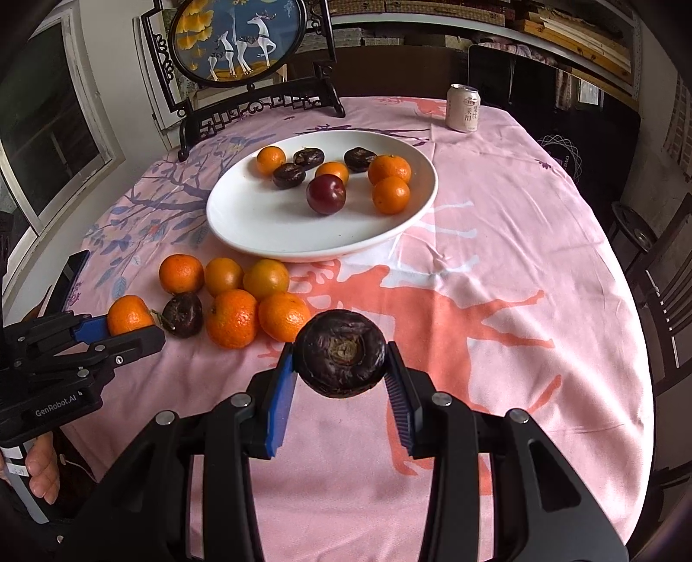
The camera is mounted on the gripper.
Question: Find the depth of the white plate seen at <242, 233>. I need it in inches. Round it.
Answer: Looks like 10 in.

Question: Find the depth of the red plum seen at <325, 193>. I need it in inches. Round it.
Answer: Looks like 9 in.

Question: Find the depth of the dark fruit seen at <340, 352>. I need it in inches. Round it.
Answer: Looks like 4 in.

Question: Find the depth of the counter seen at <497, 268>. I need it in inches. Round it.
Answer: Looks like 8 in.

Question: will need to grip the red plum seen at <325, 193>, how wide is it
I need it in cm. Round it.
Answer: Best guess: 4 cm.

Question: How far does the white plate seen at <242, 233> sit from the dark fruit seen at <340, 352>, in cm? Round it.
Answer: Just about 19 cm.

